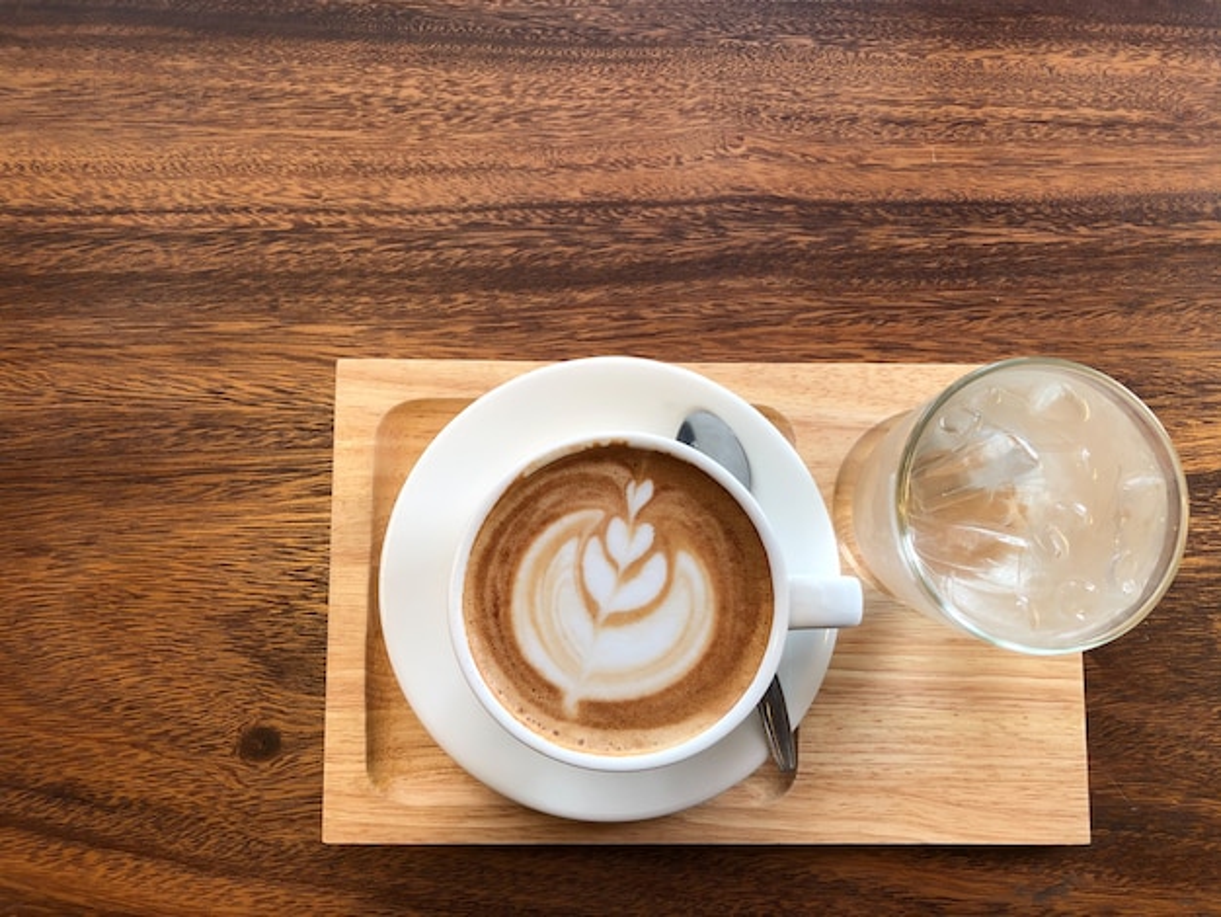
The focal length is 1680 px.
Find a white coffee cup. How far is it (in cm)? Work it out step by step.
Pixel: (629, 599)
Edges: (449, 611), (859, 592)
Span in pixels = √((859 − 449)² + (611 − 592)²) = 410 px
Actual span ≈ 12.3 cm
Distance = focal length × actual span ÷ span in pixels = 1680 × 12.3 ÷ 410 = 50.4 cm
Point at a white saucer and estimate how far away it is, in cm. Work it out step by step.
Pixel: (451, 514)
Edges: (529, 806), (627, 358)
Span in pixels = √((627 − 529)² + (806 − 358)²) = 459 px
Actual span ≈ 14.2 cm
Distance = focal length × actual span ÷ span in pixels = 1680 × 14.2 ÷ 459 = 52.0 cm
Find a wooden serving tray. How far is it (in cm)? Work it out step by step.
Pixel: (866, 711)
Edges: (334, 588), (1083, 740)
Span in pixels = √((1083 − 334)² + (740 − 588)²) = 764 px
Actual span ≈ 24.6 cm
Distance = focal length × actual span ÷ span in pixels = 1680 × 24.6 ÷ 764 = 54.1 cm
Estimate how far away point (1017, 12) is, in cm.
60.4
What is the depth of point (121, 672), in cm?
56.0
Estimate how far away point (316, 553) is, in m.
0.563
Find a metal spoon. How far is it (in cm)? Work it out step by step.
Pixel: (738, 465)
Edges: (703, 410), (788, 773)
Span in pixels = √((788 − 703)² + (773 − 410)²) = 373 px
Actual span ≈ 11.6 cm
Distance = focal length × actual span ÷ span in pixels = 1680 × 11.6 ÷ 373 = 52.2 cm
